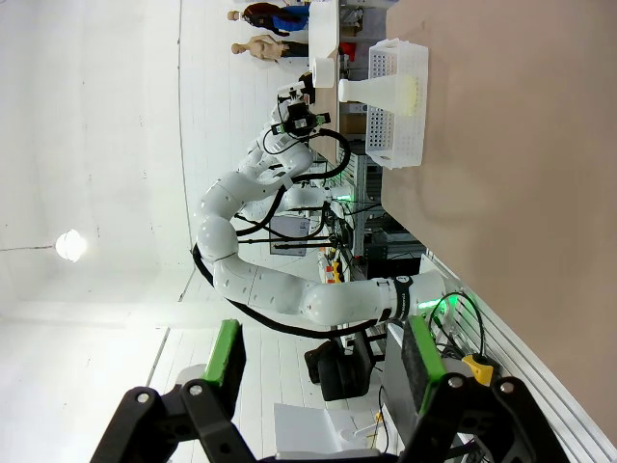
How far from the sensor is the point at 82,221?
483.2 centimetres

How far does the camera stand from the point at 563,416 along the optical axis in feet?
1.441

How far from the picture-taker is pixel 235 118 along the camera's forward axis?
466.2 cm

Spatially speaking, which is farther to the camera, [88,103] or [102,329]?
[88,103]

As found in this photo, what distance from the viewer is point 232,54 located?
170.17 inches

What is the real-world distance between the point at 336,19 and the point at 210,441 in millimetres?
1786

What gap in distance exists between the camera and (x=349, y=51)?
13.050 feet

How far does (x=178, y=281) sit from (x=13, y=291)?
297.9 cm

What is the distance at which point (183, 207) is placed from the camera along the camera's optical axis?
5.017m

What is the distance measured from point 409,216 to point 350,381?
89.71 inches

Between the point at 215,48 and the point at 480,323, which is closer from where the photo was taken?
the point at 480,323

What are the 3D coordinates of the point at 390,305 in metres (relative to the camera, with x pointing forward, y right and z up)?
(0.895, 0.211, -0.182)

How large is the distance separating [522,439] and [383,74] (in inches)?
35.81

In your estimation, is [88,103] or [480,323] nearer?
[480,323]

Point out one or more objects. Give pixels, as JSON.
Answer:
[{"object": "flask", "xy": [377, 91]}]

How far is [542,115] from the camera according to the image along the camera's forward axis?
1.188 ft

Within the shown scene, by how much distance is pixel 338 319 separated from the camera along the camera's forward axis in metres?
0.840

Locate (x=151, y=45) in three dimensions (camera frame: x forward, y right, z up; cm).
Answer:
(409.8, -228.4, 273.1)
